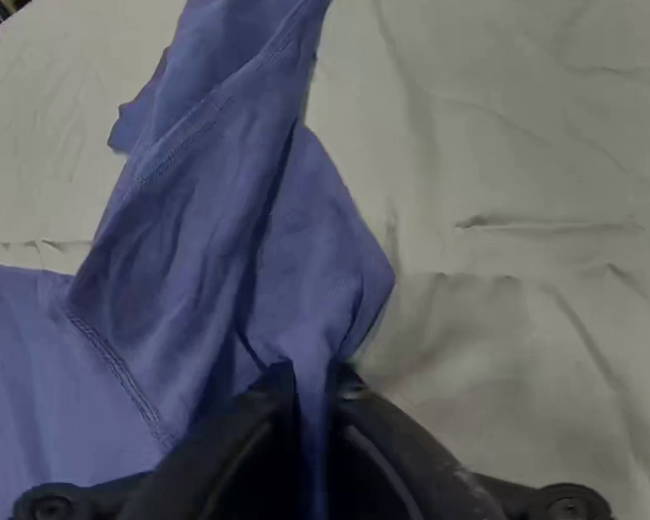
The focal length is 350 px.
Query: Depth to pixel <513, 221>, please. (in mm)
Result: 111 millimetres
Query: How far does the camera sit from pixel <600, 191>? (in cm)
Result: 10.5 centimetres
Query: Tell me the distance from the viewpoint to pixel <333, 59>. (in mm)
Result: 152 millimetres
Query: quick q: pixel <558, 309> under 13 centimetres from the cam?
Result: yes
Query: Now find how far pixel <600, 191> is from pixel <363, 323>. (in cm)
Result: 10.2 centimetres
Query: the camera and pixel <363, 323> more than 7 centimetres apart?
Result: yes
